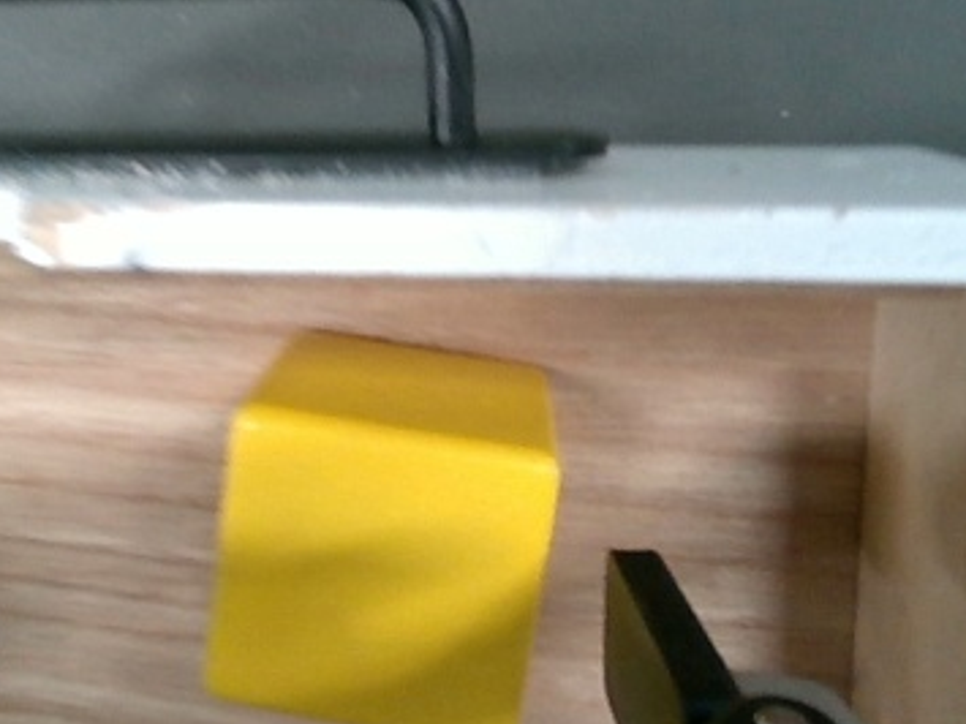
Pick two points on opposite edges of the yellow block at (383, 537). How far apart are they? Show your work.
Actual size ≈ 4.9 cm
Endpoints: (219, 510), (547, 565)
Size in the image = √((547 − 219)² + (565 − 510)²) = 333 px
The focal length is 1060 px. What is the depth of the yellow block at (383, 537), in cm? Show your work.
Distance from the camera = focal length × actual size ÷ size in the image = 1060 × 4.9 ÷ 333 = 15.6 cm
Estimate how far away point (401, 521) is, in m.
0.16
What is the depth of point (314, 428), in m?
0.15
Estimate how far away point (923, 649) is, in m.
0.17
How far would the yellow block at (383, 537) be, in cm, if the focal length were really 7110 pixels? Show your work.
Distance from the camera = focal length × actual size ÷ size in the image = 7110 × 4.9 ÷ 333 = 104.6 cm
